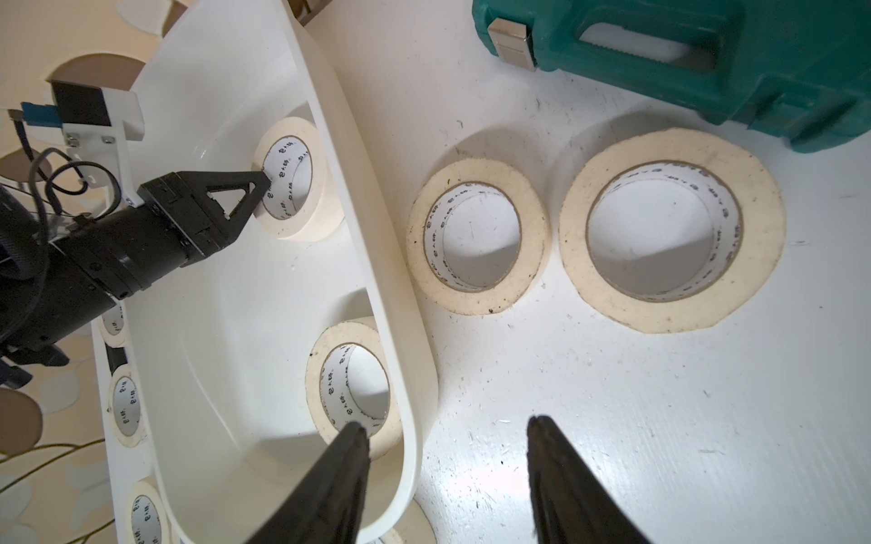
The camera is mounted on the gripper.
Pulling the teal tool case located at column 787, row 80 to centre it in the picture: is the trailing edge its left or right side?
right
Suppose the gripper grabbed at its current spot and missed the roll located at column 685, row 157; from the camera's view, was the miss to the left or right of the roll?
left
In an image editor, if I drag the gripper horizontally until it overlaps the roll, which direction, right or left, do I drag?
right
